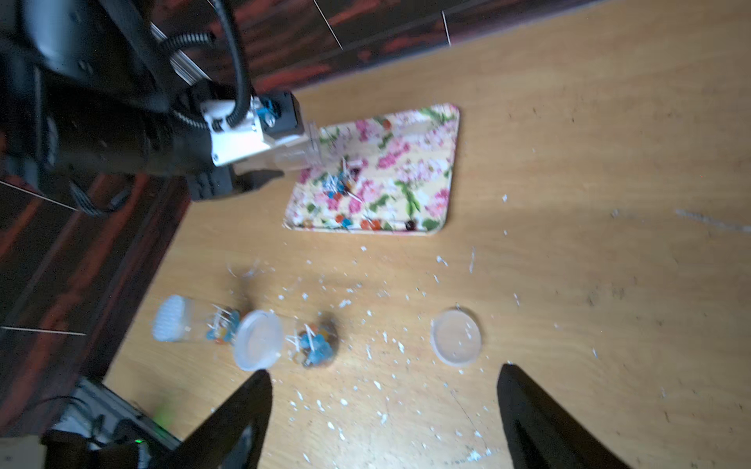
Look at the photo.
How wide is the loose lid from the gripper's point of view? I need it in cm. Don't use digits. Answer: six centimetres
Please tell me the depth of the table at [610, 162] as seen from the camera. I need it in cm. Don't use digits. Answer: thirty centimetres
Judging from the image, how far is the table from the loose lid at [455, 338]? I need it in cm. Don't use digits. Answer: twenty-six centimetres
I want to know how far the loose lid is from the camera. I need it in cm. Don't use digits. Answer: thirty centimetres
